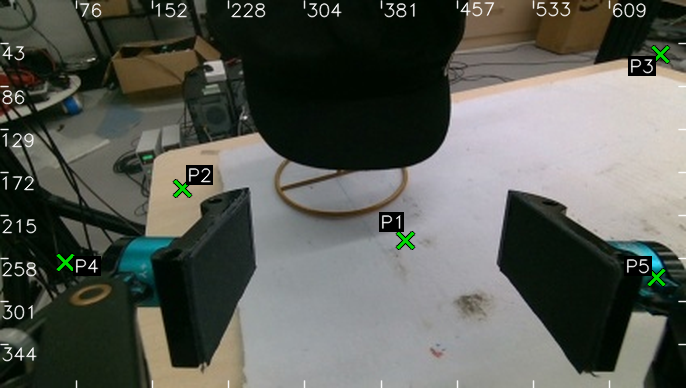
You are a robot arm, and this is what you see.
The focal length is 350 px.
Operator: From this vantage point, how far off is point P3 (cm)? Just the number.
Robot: 255.6
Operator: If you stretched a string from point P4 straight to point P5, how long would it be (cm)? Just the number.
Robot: 136.6
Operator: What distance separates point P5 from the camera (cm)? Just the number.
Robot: 7.0
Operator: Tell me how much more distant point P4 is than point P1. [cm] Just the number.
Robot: 72.4
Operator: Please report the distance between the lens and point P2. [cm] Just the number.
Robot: 46.0
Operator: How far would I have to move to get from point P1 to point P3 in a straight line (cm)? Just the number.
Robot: 334.2
